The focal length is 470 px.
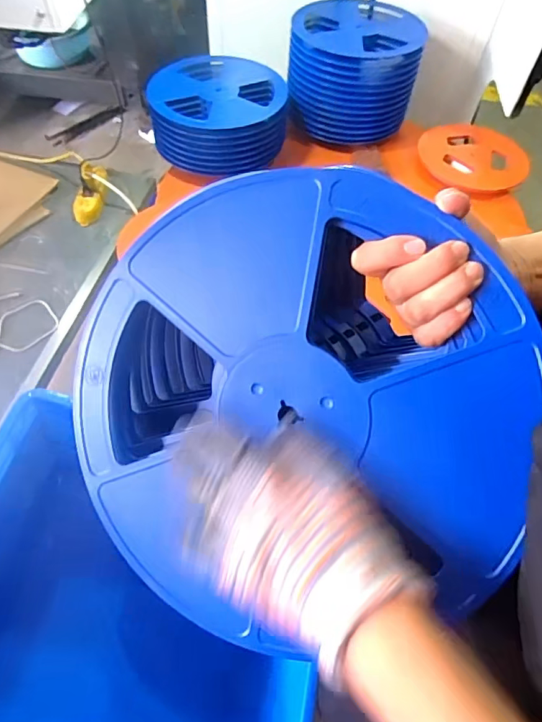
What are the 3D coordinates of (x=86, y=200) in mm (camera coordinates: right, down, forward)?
(-438, -382, 1105)

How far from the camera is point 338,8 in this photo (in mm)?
1143

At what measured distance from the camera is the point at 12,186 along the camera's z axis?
113.7 centimetres

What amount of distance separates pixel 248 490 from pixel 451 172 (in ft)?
3.71

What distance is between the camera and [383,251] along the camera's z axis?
0.978 ft

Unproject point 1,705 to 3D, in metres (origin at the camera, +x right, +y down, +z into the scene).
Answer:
(-0.505, 0.645, 0.907)

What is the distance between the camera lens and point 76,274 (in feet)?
3.36

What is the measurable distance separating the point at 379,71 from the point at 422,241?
38.61 inches

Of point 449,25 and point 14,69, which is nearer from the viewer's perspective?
point 449,25

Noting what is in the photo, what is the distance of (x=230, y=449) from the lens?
31.3 centimetres

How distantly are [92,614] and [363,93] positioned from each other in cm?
135.4

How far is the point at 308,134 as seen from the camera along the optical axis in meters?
1.18

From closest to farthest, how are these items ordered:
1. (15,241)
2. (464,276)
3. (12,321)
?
(464,276) → (12,321) → (15,241)

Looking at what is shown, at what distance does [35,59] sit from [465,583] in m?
2.33

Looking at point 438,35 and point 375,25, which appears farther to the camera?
point 438,35

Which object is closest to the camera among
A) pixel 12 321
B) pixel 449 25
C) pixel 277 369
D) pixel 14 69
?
pixel 277 369

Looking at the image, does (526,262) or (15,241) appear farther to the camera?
(15,241)

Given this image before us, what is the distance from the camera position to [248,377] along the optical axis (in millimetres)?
321

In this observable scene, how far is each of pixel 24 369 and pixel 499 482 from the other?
2.817ft

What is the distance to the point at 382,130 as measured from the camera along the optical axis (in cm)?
119.2

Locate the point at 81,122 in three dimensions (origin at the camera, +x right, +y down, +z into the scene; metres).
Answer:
(-0.861, -1.082, 2.093)

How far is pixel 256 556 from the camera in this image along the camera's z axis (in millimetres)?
288

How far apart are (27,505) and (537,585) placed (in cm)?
108.6
